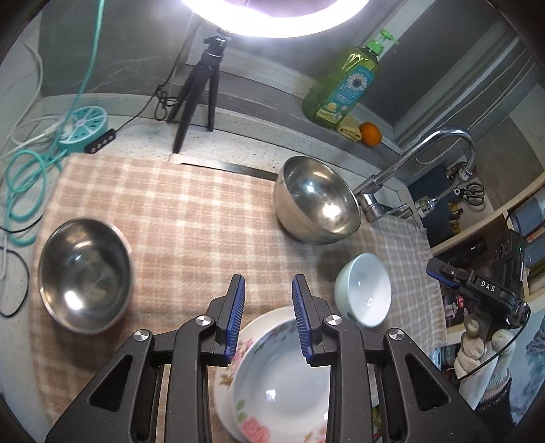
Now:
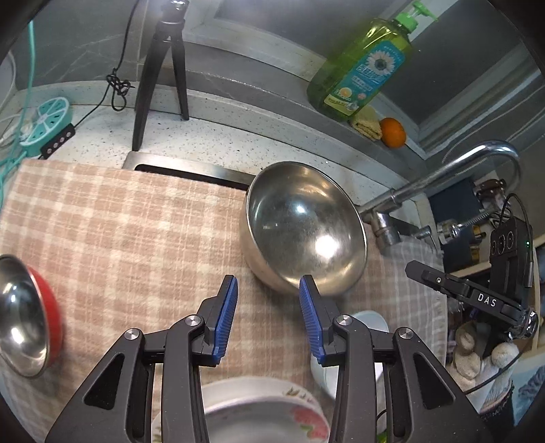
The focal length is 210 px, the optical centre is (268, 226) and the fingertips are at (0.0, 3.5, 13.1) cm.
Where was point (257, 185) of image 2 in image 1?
[284, 170]
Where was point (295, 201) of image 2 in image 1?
[306, 183]
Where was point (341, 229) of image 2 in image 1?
[339, 202]
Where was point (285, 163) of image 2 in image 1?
[298, 157]
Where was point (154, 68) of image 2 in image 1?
[199, 88]
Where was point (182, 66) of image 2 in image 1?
[215, 88]
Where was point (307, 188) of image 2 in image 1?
[313, 174]
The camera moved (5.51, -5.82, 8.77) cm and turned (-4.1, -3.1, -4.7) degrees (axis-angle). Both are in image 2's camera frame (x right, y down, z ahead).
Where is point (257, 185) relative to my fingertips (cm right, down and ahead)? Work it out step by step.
In image 1: (284, 170)
Lens distortion: small
With the camera's turn undone = (284, 170) rotated by (4.1, 3.1, 4.7) degrees = (301, 155)
Shift in x = 301 − 257 = 44 px
Pixels from centre = 301 − 268 = 33 px
Depth = (focal length × move right − pixels from centre × move ahead) ÷ shift = (210 × 5.51 − 33 × 8.77) ÷ 44 = (1157.1 − 289.41) ÷ 44 = 867.69 ÷ 44 = 19.7 cm
Right of the camera = (x − centre x) × depth ÷ focal length = (257 − 268) × 19.7 ÷ 210 = -1.0 cm
Down from the camera = (y − centre y) × depth ÷ focal length = (185 − 226) × 19.7 ÷ 210 = -3.8 cm
From the fingertips = (right, down, depth) − fingertips = (-1.0, -3.8, 19.7) − (0.0, 3.5, 13.1) = (-1.0, -7.3, 6.6) cm
Between the fingers? no
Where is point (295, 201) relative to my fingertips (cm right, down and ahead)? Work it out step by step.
In image 1: (306, 183)
Lens distortion: small
With the camera's turn undone = (306, 183) rotated by (4.1, 3.1, 4.7) degrees = (323, 170)
Shift in y = 170 − 201 = -31 px
Pixels from centre = 170 − 226 = -56 px
Depth = (focal length × move down − pixels from centre × move ahead) ÷ shift = (210 × (-5.82) − (-56) × 8.77) ÷ (-31) = (-1222.2 − (-491.12)) ÷ (-31) = -731.08 ÷ (-31) = 23.6 cm
Right of the camera = (x − centre x) × depth ÷ focal length = (295 − 268) × 23.6 ÷ 210 = 3.0 cm
Down from the camera = (y − centre y) × depth ÷ focal length = (201 − 226) × 23.6 ÷ 210 = -2.8 cm
From the fingertips = (right, down, depth) − fingertips = (3.0, -2.8, 23.6) − (0.0, 3.5, 13.1) = (3.0, -6.3, 10.5) cm
Between the fingers? no
